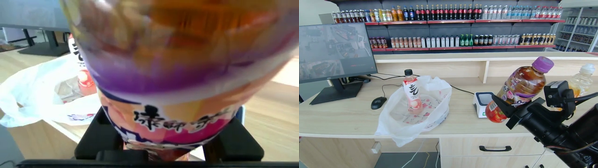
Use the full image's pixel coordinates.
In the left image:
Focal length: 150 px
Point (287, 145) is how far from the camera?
29.5 cm
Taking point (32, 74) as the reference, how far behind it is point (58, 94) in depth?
5.9 cm
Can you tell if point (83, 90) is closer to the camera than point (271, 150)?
no
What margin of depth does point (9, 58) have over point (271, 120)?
32.7 cm
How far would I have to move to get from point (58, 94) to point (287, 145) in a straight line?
53.3 cm
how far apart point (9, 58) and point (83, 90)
54.5 cm
